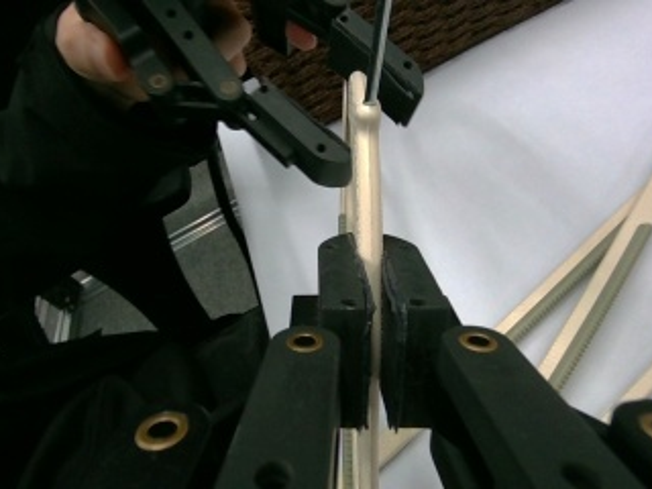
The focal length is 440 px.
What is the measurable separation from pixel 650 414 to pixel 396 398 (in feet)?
0.13

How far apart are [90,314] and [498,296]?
1.59 meters

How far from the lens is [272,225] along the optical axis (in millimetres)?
338

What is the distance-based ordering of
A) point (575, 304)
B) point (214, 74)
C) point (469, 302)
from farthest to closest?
point (469, 302) > point (575, 304) > point (214, 74)

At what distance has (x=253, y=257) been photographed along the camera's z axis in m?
0.32

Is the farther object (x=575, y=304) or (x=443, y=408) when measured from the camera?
(x=575, y=304)

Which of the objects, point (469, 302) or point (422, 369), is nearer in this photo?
point (422, 369)

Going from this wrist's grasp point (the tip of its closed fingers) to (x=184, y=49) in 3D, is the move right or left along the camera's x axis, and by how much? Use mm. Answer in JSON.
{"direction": "left", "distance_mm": 55}

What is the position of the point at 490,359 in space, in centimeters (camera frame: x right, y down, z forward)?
(2.5, 1.7, 6.7)

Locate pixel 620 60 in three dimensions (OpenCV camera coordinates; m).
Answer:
(0.205, -0.129, 0.306)

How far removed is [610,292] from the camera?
8.12 inches

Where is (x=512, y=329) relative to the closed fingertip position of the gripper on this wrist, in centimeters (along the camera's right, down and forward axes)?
(8.2, 3.5, 10.2)

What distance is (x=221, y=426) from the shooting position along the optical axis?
0.194 feet

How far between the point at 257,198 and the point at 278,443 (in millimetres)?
324

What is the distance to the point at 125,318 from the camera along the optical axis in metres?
1.44

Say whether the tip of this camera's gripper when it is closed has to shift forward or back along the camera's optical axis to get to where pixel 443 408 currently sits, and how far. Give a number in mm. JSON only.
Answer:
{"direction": "back", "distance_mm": 39}

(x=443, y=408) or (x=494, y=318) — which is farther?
(x=494, y=318)

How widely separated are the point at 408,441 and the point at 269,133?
149 mm

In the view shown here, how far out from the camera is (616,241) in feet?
0.71

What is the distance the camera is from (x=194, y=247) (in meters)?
1.47

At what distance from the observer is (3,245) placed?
0.29 m

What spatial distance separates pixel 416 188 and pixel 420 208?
0.02 meters

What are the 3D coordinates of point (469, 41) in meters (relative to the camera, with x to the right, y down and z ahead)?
(0.121, -0.170, 0.370)

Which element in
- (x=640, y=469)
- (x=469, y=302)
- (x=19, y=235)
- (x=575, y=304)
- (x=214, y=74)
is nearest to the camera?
(x=640, y=469)

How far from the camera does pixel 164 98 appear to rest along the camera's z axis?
0.483 feet

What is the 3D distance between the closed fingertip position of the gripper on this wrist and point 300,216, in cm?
22.1

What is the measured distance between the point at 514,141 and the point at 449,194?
0.196ft
